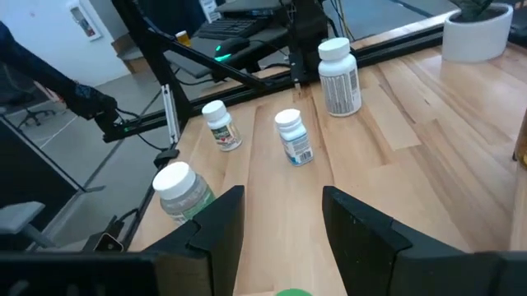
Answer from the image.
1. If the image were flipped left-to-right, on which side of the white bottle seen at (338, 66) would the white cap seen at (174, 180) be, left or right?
right
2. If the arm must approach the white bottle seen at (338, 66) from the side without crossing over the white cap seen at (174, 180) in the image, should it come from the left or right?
right
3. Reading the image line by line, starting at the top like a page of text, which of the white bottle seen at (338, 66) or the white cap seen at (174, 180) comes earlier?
the white bottle
